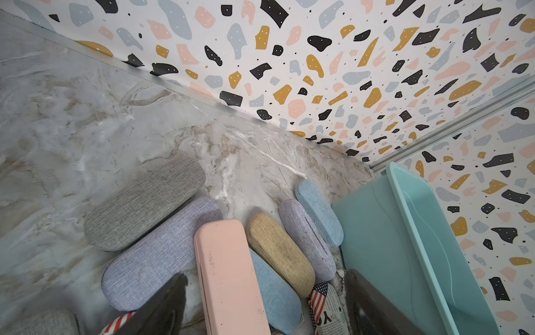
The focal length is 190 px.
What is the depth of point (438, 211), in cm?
46.2
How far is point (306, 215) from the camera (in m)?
0.353
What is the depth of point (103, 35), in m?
0.319
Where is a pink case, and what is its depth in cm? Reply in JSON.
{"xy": [228, 275], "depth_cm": 23.6}
